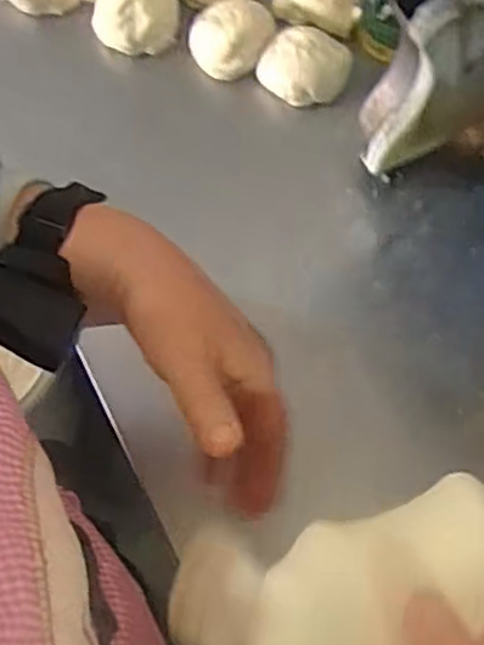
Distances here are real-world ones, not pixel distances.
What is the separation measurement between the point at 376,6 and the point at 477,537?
0.53 metres

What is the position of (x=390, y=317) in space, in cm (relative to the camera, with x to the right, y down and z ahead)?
(11.9, -0.3, 63.6)

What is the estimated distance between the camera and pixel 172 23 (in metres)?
0.70

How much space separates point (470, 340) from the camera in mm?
620

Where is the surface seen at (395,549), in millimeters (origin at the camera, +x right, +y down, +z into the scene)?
(53, 79, 271)

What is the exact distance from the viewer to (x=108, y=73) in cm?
73.9

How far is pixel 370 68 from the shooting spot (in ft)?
2.36

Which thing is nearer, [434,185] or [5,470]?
[5,470]

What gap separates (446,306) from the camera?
24.98 inches

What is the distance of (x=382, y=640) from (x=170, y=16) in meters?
0.59

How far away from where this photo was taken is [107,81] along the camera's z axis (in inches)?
29.26

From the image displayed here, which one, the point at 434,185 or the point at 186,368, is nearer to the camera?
the point at 186,368

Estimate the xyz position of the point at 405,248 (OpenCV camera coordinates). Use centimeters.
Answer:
(13.3, -6.0, 64.8)

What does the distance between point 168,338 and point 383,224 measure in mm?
329

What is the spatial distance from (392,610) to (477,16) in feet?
1.30

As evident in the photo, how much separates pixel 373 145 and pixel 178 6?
227 mm

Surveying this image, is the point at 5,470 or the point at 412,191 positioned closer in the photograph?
the point at 5,470

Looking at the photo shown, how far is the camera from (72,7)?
28.15 inches

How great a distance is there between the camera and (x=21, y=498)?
11.09 inches

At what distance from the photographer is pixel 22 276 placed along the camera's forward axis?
0.38 m

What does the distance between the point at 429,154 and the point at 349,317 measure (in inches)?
6.38

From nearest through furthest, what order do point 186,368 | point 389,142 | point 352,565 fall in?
1. point 352,565
2. point 186,368
3. point 389,142

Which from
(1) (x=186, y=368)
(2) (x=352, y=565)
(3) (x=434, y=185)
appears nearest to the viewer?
(2) (x=352, y=565)
